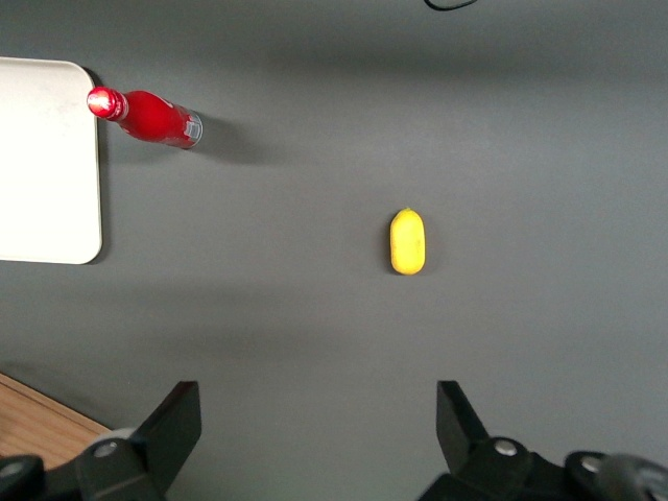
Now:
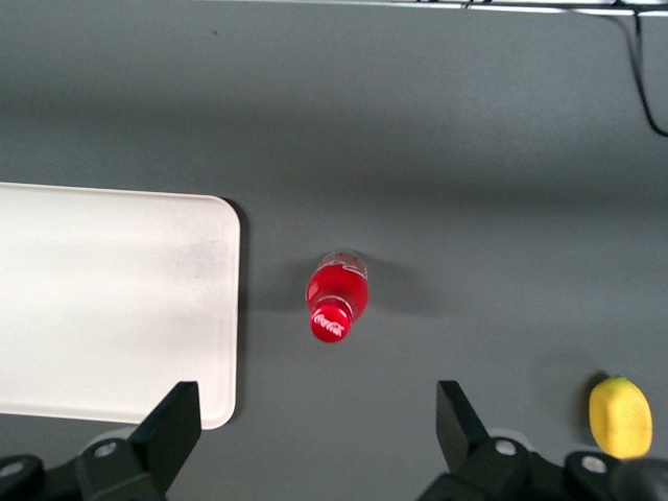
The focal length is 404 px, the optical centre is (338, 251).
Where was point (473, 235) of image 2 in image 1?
[288, 96]
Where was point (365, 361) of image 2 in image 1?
[207, 206]
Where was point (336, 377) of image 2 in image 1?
[184, 220]
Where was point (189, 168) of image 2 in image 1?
[50, 40]
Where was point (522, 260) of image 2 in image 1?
[330, 117]
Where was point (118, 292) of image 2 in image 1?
out of view
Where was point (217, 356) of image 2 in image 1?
[84, 204]
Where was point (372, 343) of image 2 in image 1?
[211, 190]
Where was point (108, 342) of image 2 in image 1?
out of view
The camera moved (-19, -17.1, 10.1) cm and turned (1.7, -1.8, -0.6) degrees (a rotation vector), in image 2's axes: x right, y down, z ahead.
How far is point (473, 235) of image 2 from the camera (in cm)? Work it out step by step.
Same point in image 1: (288, 96)
Lens distortion: small
Without the rotation = (288, 96) rotated by (-1.7, 1.8, 0.6) degrees = (303, 110)
Parallax in x = 303 - 473 = -170 px
Pixels from centre = 303 - 338 = -35 px
Depth = (focal length * move right - pixels from centre * move ahead) / parallax = (404 * (-19) - (-35) * 10.1) / (-170) = (-7676 - (-353.5)) / (-170) = -7322.5 / (-170) = 43.1 cm
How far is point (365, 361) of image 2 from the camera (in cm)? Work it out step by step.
Same point in image 1: (207, 206)
Lens distortion: small
Without the rotation = (207, 206) rotated by (-1.7, 1.8, 0.6) degrees = (222, 217)
Parallax in y = 217 - 361 = -144 px
Pixels from centre = 217 - 251 = -34 px
Depth = (focal length * move down - pixels from centre * move ahead) / parallax = (404 * (-17.1) - (-34) * 10.1) / (-144) = (-6908.4 - (-343.4)) / (-144) = -6565 / (-144) = 45.6 cm
